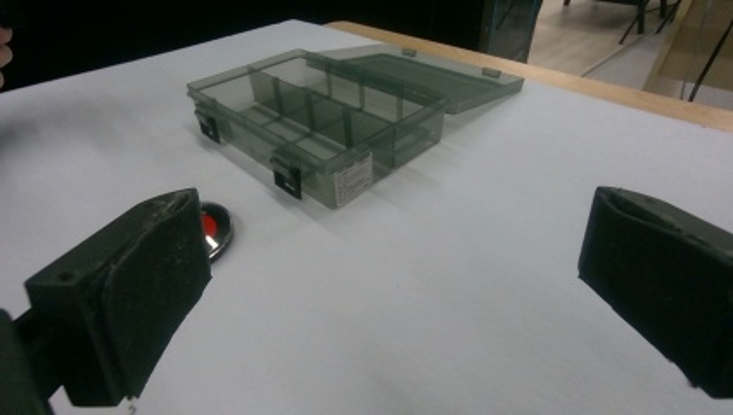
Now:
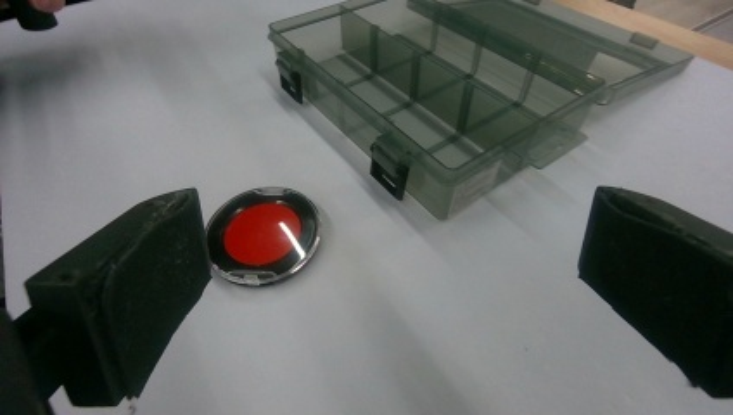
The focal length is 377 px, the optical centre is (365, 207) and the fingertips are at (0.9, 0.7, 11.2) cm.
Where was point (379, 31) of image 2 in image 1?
[279, 81]
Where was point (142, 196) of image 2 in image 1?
[75, 228]
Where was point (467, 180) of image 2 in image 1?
[343, 171]
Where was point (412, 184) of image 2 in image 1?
[307, 185]
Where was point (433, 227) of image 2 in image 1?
[327, 215]
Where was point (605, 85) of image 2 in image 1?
[449, 98]
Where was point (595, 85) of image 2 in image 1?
[440, 98]
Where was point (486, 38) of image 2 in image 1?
[365, 78]
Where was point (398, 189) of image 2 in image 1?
[296, 190]
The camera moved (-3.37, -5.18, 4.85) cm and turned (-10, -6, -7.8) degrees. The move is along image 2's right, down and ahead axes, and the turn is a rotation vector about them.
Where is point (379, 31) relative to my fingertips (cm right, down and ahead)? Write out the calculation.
Same point in image 1: (279, 81)
Lens distortion: small
Corrected for the turn = (279, 81) rotated by (10, 6, 7.8) degrees = (338, -3)
Shift in x = 338 - 379 = -41 px
Pixels from centre = 338 - 365 = -27 px
Depth = (focal length × move right - pixels from centre × move ahead) / shift = (377 × (-3.37) - (-27) × 4.85) / (-41) = (-1270.49 - (-130.95)) / (-41) = -1139.54 / (-41) = 27.8 cm
Right of the camera = (x - centre x) × depth / focal length = (379 - 365) × 27.8 / 377 = 1.0 cm
Down from the camera = (y - centre y) × depth / focal length = (31 - 207) × 27.8 / 377 = -13.0 cm
From the fingertips = (right, down, depth) - fingertips = (1.0, -13.0, 27.8) - (0.9, 0.7, 11.2) = (0.1, -13.7, 16.6) cm
Between the fingers? no
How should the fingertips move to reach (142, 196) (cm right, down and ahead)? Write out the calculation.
Same point in image 1: (75, 228)
Lens distortion: small
Corrected for the turn = (75, 228) rotated by (10, 6, 7.8) degrees = (134, 128)
Shift in y = 128 - 196 = -68 px
Pixels from centre = 128 - 207 = -79 px
Depth = (focal length × move down - pixels from centre × move ahead) / shift = (377 × (-5.18) - (-79) × 4.85) / (-68) = (-1952.86 - (-383.15)) / (-68) = -1569.71 / (-68) = 23.1 cm
Right of the camera = (x - centre x) × depth / focal length = (142 - 365) × 23.1 / 377 = -13.7 cm
Down from the camera = (y - centre y) × depth / focal length = (196 - 207) × 23.1 / 377 = -0.7 cm
From the fingertips = (right, down, depth) - fingertips = (-13.7, -0.7, 23.1) - (0.9, 0.7, 11.2) = (-14.6, -1.4, 11.9) cm
Between the fingers? no
